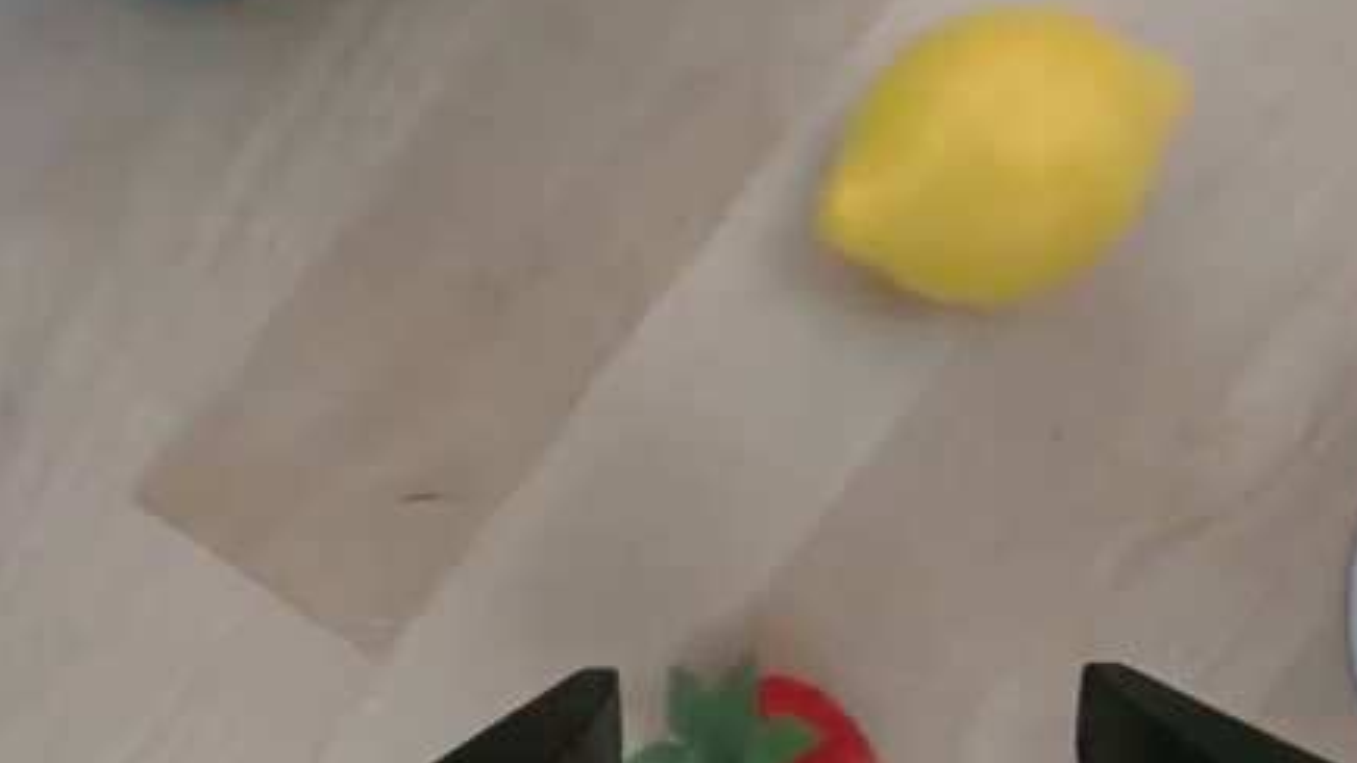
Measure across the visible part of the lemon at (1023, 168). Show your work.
Real size ~ 4.5 cm
Endpoints: (868, 91), (1134, 223)
Apparent size = sqrt((1134 - 868)**2 + (223 - 91)**2) = 297 px
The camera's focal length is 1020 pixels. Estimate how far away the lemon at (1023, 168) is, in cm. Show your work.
Distance from the camera = focal length * real size / apparent size = 1020 * 4.5 / 297 = 15.5 cm
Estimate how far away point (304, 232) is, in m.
0.165
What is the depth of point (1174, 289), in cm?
19.0
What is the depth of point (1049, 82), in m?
0.144
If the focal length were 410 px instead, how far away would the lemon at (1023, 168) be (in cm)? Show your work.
Distance from the camera = focal length * real size / apparent size = 410 * 4.5 / 297 = 6.2 cm
